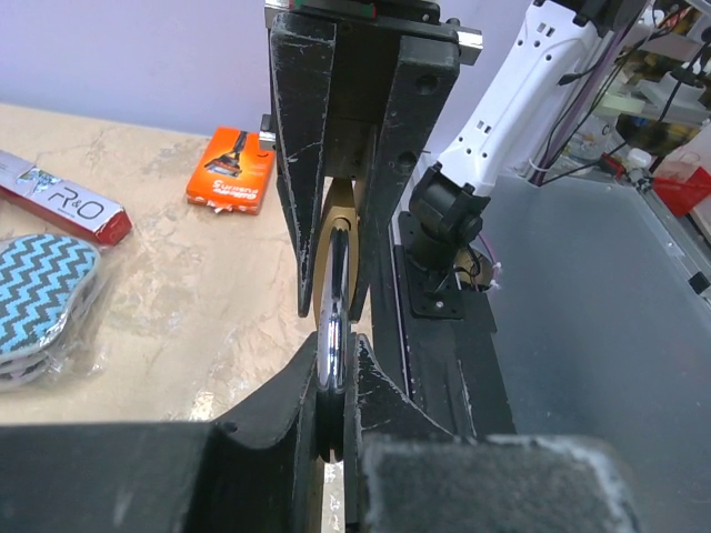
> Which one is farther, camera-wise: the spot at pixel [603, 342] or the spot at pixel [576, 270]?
the spot at pixel [576, 270]
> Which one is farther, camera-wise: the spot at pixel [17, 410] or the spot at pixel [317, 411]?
the spot at pixel [17, 410]
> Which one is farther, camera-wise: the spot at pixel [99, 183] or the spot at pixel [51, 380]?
the spot at pixel [99, 183]
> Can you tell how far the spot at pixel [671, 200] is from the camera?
about 2542 millimeters
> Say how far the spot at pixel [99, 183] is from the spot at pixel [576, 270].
about 713 millimeters
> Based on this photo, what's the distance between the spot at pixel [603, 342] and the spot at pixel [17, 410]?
about 666 millimeters
